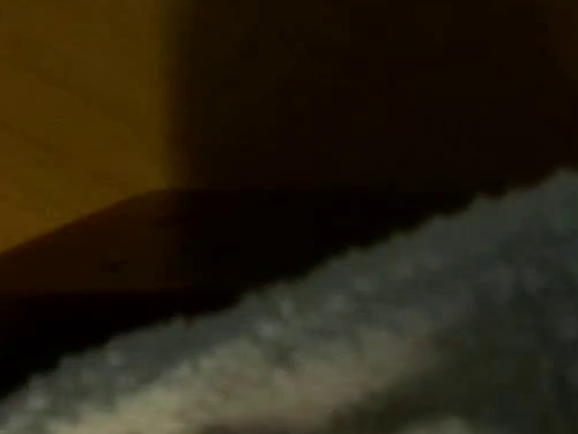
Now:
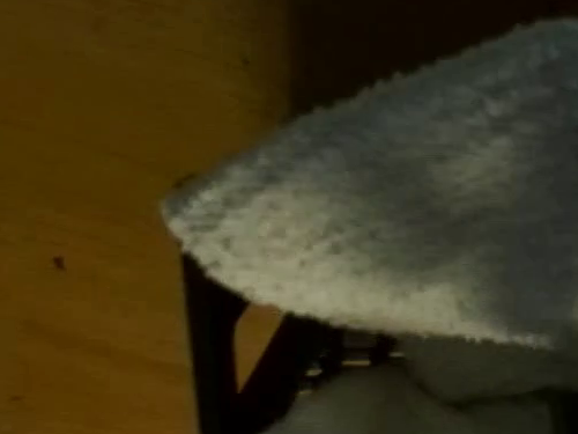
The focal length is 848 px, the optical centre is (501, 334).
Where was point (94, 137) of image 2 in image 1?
[26, 54]
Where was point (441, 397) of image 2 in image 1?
moved
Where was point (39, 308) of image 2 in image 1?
out of view
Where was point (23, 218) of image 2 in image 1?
out of view
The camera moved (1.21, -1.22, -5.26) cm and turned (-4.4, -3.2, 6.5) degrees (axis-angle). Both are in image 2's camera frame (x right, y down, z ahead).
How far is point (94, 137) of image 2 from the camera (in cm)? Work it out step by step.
Same point in image 1: (26, 54)
Lens distortion: small
Without the rotation = (26, 54) rotated by (4.4, 3.2, -6.5) degrees = (43, 43)
Parallax in y = 43 - 137 = -94 px
Pixels from centre = 43 - 334 = -291 px
Depth = (focal length · move down - pixels from centre · move ahead) / parallax = (848 · (-1.22) - (-291) · (-5.26)) / (-94) = (-1034.56 - 1530.66) / (-94) = -2565.22 / (-94) = 27.3 cm
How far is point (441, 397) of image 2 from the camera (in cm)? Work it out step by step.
Same point in image 1: it moved, so can't triangulate
Estimated depth ≈ 18.2 cm
